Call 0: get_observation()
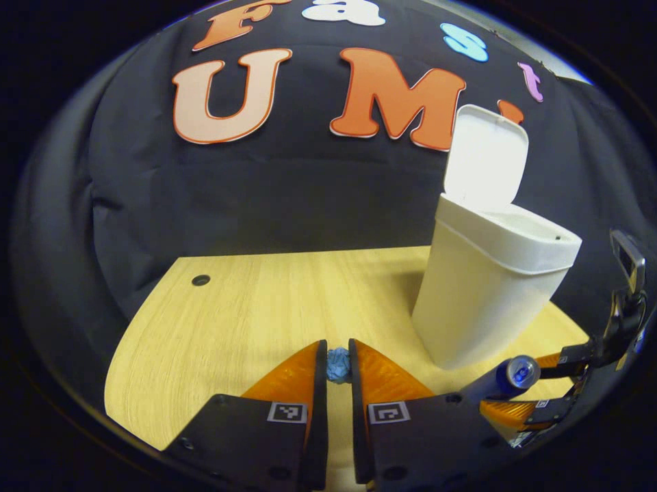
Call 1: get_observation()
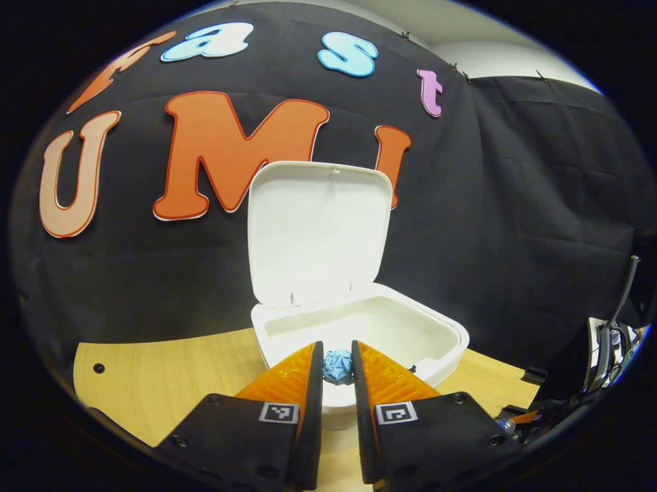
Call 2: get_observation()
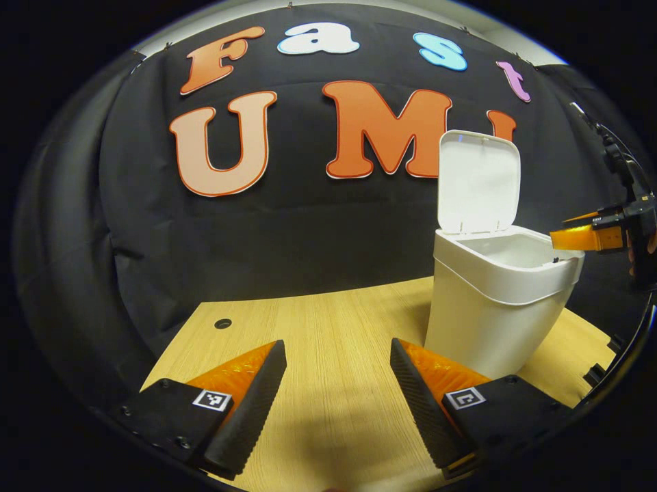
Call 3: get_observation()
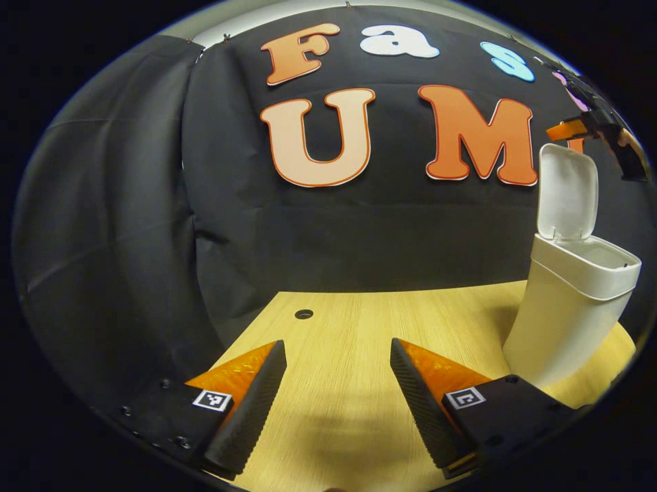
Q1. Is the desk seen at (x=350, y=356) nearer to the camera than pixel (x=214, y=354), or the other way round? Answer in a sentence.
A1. Comparing pixel (x=214, y=354) and the desk seen at (x=350, y=356), the smaller distance from the camera belongs to the desk seen at (x=350, y=356).

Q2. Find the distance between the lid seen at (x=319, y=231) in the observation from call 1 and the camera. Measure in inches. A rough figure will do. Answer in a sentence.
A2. The distance between the lens and the lid seen at (x=319, y=231) in the observation from call 1 is 10 in.

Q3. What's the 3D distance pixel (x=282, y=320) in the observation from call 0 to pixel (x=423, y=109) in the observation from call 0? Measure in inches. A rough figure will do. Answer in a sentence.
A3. The Euclidean distance from pixel (x=282, y=320) in the observation from call 0 to pixel (x=423, y=109) in the observation from call 0 measures 26 in.

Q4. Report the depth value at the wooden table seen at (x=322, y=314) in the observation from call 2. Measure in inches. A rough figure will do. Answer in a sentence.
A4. The wooden table seen at (x=322, y=314) in the observation from call 2 is at a depth of 23 in.

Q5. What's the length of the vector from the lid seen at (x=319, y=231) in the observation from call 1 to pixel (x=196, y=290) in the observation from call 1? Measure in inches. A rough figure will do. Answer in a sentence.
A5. Going straight from the lid seen at (x=319, y=231) in the observation from call 1 to pixel (x=196, y=290) in the observation from call 1 covers 15 in.

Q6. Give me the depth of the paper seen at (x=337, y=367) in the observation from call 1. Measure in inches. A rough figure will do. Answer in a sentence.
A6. The camera depth at the paper seen at (x=337, y=367) in the observation from call 1 is 4 in.

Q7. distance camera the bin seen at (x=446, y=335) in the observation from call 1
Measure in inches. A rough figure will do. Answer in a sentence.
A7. The bin seen at (x=446, y=335) in the observation from call 1 has a depth from the camera of 8 in.

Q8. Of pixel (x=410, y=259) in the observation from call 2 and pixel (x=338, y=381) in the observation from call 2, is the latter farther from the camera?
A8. no

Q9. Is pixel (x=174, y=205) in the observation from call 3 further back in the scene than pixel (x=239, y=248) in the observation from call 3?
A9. no

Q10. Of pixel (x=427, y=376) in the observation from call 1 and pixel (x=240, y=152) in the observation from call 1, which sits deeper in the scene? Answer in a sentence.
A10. Between pixel (x=427, y=376) in the observation from call 1 and pixel (x=240, y=152) in the observation from call 1, the greater distance from the camera belongs to pixel (x=240, y=152) in the observation from call 1.

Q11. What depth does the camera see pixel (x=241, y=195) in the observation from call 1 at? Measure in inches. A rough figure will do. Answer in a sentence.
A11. Pixel (x=241, y=195) in the observation from call 1 appears at a camera distance of 17 in.

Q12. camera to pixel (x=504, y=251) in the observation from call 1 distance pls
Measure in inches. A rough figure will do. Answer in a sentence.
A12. The camera depth at pixel (x=504, y=251) in the observation from call 1 is 24 in.

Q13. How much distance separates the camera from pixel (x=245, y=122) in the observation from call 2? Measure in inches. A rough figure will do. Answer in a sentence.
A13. From where the picture was taken, pixel (x=245, y=122) in the observation from call 2 is about 16 in away.

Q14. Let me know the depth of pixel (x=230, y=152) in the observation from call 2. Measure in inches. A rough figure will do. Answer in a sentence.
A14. Looking through the camera, pixel (x=230, y=152) in the observation from call 2 is about 17 in away.

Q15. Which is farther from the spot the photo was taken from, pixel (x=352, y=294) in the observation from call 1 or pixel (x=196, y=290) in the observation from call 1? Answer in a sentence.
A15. Of pixel (x=352, y=294) in the observation from call 1 and pixel (x=196, y=290) in the observation from call 1, the one with the larger depth is pixel (x=196, y=290) in the observation from call 1.

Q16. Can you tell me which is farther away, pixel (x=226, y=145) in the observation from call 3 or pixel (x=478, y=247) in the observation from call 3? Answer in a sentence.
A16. Of the pair pixel (x=226, y=145) in the observation from call 3 and pixel (x=478, y=247) in the observation from call 3, the one farther out is pixel (x=478, y=247) in the observation from call 3.

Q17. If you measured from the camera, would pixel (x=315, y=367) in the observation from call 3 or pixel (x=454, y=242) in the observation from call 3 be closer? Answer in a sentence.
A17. Between pixel (x=454, y=242) in the observation from call 3 and pixel (x=315, y=367) in the observation from call 3, the nearer to the camera turns out to be pixel (x=315, y=367) in the observation from call 3.

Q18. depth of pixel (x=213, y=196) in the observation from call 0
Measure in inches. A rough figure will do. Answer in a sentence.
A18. The photo places pixel (x=213, y=196) in the observation from call 0 at a depth of 18 in.

